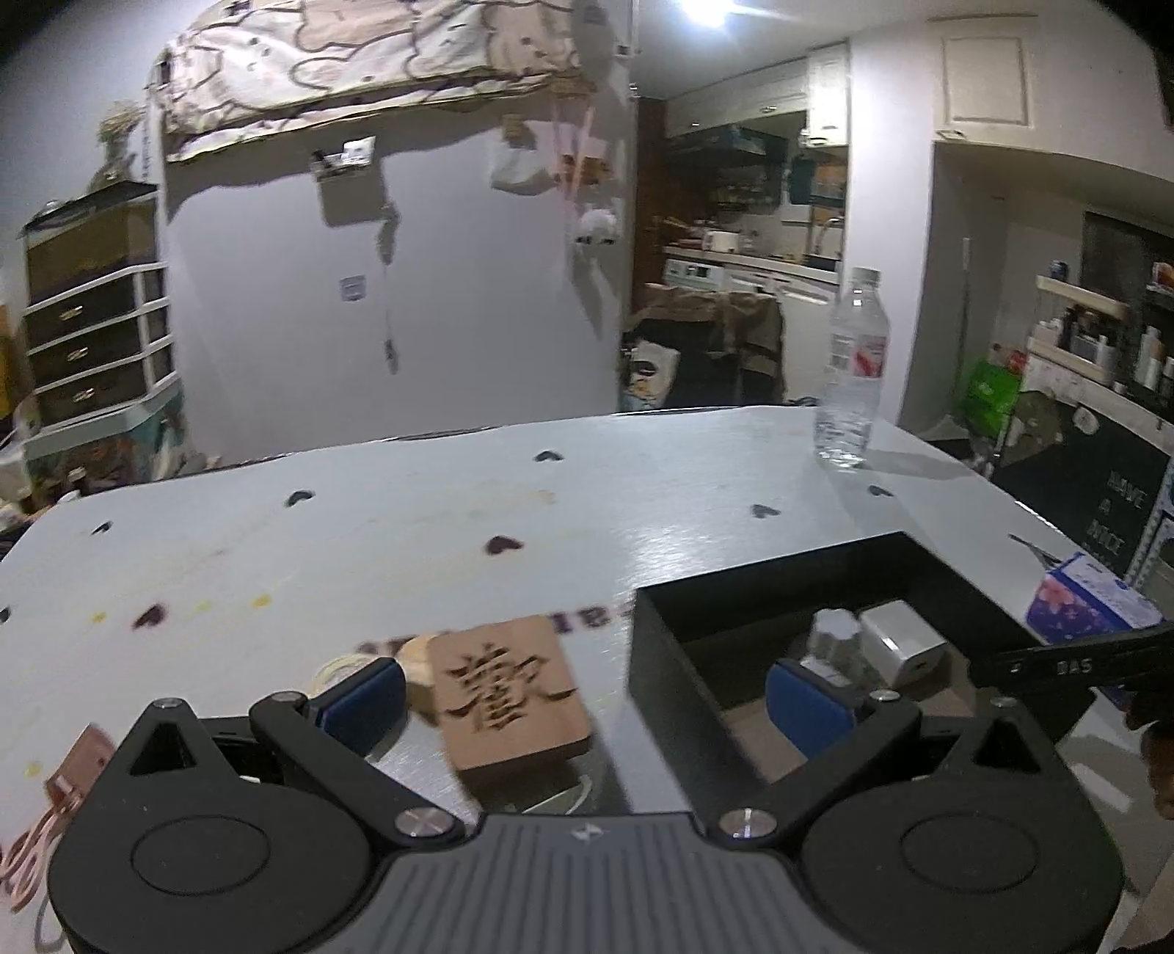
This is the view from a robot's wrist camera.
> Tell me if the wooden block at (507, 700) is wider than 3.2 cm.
Yes.
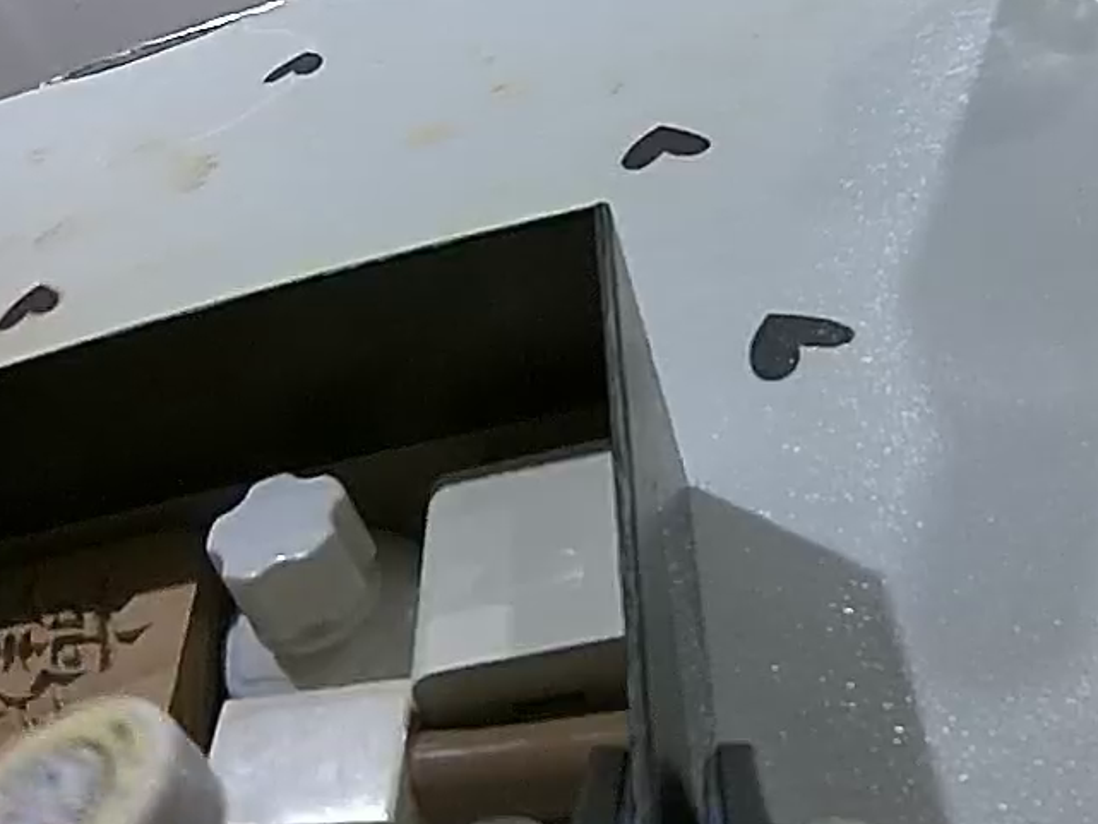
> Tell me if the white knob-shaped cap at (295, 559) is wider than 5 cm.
No.
